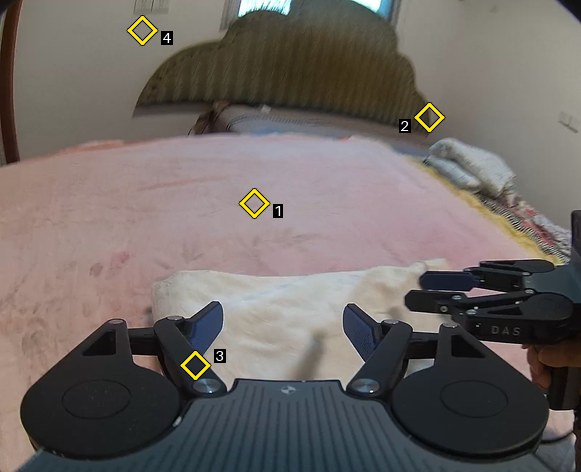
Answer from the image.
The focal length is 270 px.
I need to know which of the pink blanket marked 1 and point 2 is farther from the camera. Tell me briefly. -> It's point 2.
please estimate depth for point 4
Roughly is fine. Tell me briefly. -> Point 4 sits about 0.80 m away.
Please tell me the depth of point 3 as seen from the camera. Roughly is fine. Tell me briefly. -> Maybe 0.07 m.
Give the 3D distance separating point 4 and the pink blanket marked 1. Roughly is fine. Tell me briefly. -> ~1.16 m
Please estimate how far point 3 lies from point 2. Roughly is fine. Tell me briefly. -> Looks like 2.37 m.
